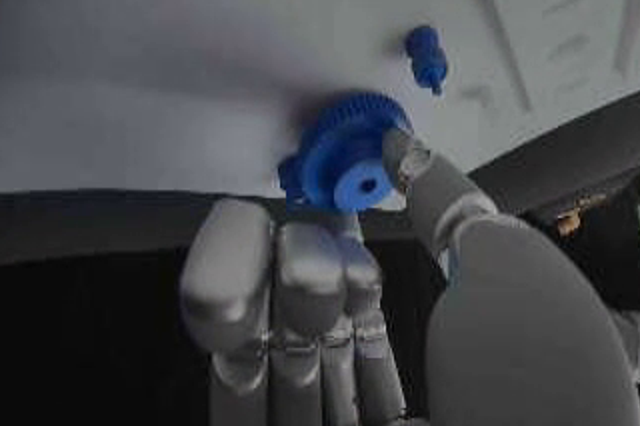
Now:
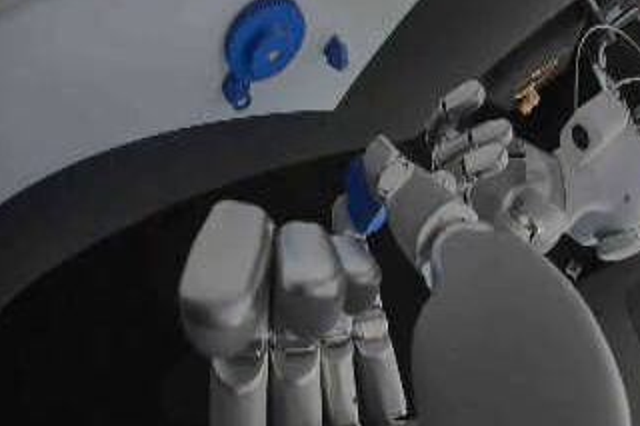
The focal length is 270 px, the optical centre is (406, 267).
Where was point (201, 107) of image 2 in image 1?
[242, 183]
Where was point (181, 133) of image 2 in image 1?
[211, 196]
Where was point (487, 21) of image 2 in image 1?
[575, 167]
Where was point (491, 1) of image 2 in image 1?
[589, 152]
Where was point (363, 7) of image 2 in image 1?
[475, 133]
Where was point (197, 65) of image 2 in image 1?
[245, 138]
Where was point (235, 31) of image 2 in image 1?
[311, 119]
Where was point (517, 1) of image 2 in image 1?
[609, 155]
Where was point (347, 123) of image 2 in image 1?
[403, 222]
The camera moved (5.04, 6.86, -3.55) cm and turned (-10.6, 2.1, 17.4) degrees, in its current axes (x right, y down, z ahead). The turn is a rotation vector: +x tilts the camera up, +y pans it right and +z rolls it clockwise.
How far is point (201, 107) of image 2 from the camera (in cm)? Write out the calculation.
Same point in image 1: (242, 183)
Lens distortion: too large to triangulate
Depth ≈ 16.0 cm
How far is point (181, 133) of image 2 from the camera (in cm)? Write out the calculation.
Same point in image 1: (211, 196)
Lens distortion: too large to triangulate
Depth ≈ 16.9 cm
